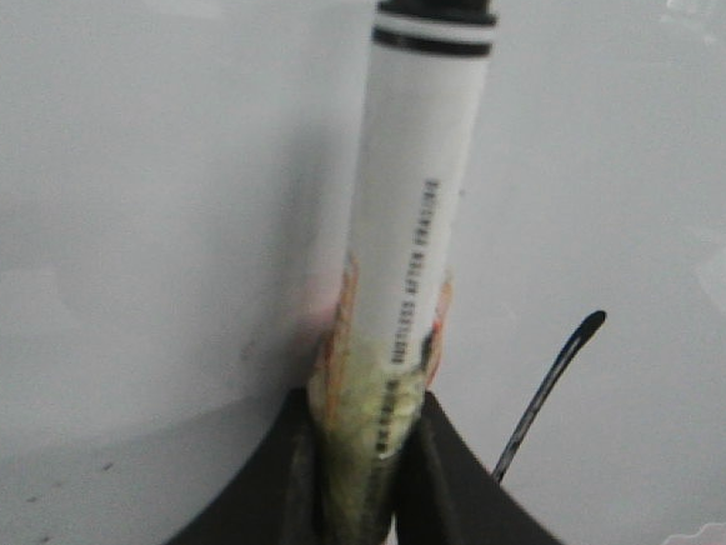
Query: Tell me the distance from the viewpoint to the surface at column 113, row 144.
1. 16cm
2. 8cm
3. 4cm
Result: 2
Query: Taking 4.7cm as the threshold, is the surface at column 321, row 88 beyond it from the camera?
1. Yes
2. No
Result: 1
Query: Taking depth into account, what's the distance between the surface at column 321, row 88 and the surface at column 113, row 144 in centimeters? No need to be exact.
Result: 3cm
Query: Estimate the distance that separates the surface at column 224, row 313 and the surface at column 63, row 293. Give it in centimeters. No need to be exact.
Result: 2cm
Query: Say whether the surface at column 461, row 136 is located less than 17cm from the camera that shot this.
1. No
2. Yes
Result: 2
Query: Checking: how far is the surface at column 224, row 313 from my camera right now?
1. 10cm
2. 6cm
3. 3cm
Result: 1
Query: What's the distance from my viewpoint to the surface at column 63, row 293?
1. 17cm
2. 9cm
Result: 2
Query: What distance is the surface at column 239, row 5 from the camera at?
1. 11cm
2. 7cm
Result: 2
